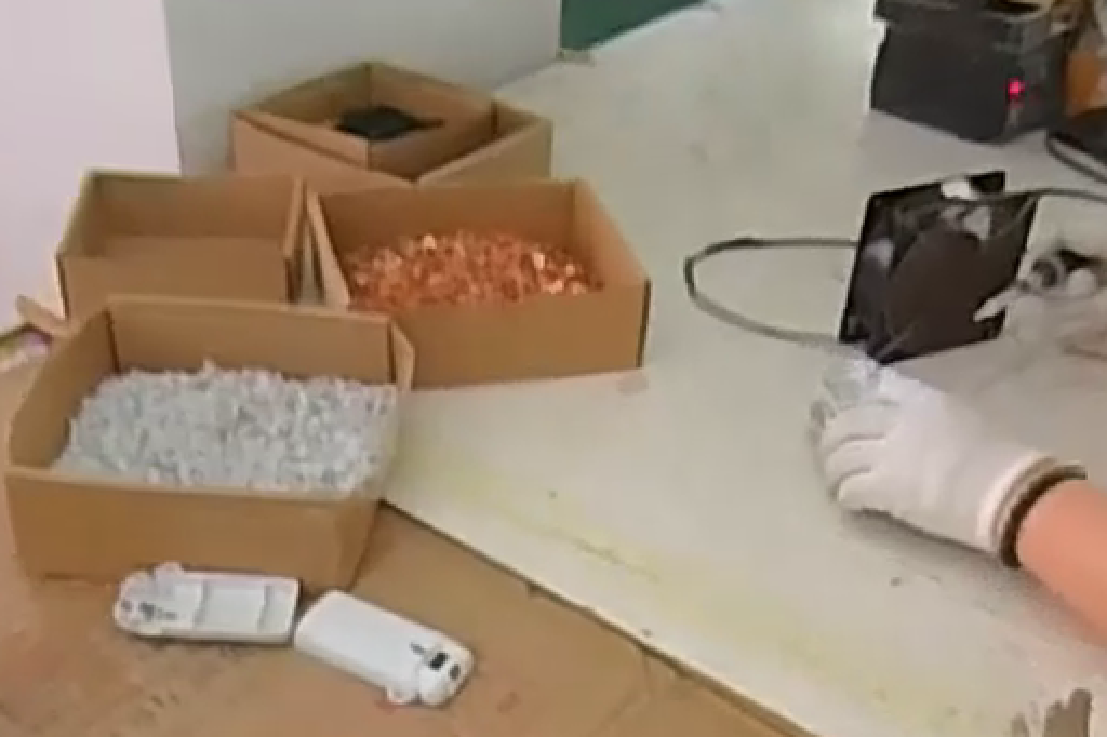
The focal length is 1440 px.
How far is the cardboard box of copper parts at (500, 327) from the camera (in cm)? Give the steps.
Edges: (325, 295), (646, 273)
Real span ≈ 23.1 cm
Span in pixels = √((646 − 325)² + (295 − 273)²) = 322 px
Distance = focal length × real span / span in pixels = 1440 × 23.1 / 322 = 103.3 cm
